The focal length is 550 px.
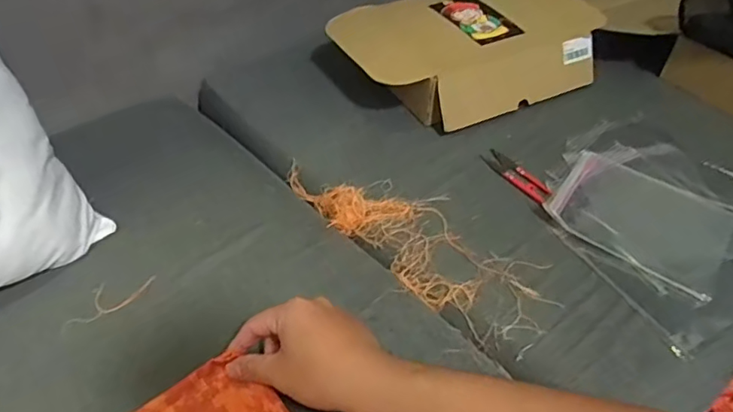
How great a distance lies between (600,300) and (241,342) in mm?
337

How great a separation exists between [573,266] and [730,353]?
15.1cm

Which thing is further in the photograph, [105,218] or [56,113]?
[56,113]

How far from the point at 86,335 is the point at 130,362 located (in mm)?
49

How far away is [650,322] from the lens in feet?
1.71

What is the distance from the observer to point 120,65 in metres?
0.70

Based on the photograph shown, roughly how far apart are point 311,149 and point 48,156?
29.0 centimetres

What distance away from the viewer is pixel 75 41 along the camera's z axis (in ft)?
2.18

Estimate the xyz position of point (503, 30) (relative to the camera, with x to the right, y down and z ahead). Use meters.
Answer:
(0.190, -0.243, 0.758)

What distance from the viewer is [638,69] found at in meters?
0.84

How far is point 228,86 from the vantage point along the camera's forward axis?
2.544ft

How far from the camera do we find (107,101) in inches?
27.73

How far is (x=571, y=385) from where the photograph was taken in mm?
491

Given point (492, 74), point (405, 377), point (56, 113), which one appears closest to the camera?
point (405, 377)

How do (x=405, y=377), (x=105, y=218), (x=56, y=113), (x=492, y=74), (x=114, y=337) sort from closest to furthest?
(x=405, y=377)
(x=114, y=337)
(x=105, y=218)
(x=56, y=113)
(x=492, y=74)

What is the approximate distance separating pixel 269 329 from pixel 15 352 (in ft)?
0.73

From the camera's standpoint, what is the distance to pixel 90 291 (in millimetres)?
515

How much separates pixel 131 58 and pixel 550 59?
56.1cm

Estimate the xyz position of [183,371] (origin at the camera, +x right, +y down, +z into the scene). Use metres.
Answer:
(-0.155, 0.140, 0.464)

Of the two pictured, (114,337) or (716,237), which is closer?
(114,337)

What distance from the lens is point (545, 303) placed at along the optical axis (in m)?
0.53

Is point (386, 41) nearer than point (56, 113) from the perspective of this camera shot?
No

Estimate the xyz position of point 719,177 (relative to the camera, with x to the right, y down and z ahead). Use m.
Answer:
(0.416, -0.033, 0.647)
